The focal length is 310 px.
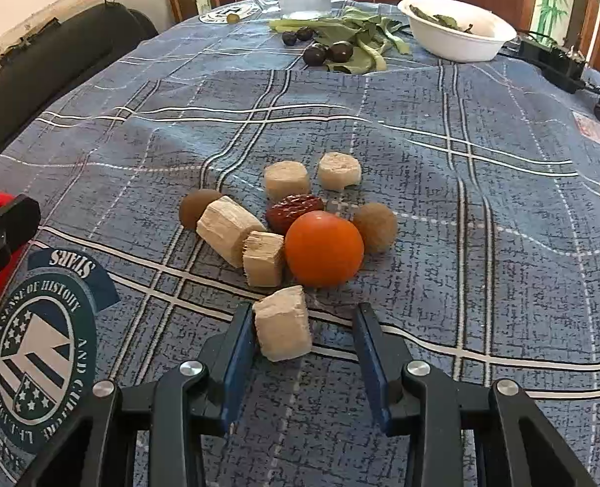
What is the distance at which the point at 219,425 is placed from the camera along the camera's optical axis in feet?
0.215

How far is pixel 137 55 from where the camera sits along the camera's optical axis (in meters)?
0.373

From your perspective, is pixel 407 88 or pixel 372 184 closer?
pixel 372 184

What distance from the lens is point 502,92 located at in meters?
0.233

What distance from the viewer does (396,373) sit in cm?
7.8

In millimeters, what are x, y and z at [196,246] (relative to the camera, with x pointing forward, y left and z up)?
(156, 54, -2)

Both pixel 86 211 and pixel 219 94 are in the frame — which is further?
pixel 219 94

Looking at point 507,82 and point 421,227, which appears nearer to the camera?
point 421,227

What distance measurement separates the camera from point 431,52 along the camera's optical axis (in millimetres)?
283

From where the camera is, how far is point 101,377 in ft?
0.381

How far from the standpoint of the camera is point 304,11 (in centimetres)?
33.9

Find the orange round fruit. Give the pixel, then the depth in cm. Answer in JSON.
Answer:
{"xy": [324, 249], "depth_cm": 12.1}

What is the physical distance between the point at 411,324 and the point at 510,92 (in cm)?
28.1

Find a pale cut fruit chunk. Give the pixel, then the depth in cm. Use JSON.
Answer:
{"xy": [283, 323], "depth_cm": 10.7}

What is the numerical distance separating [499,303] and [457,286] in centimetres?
2.4

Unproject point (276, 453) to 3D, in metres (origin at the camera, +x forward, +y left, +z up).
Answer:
(0.096, 0.009, -0.080)

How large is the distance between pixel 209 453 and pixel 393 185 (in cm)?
16.3

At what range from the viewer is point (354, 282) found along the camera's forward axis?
0.447ft

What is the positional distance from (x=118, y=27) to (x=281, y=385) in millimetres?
1341
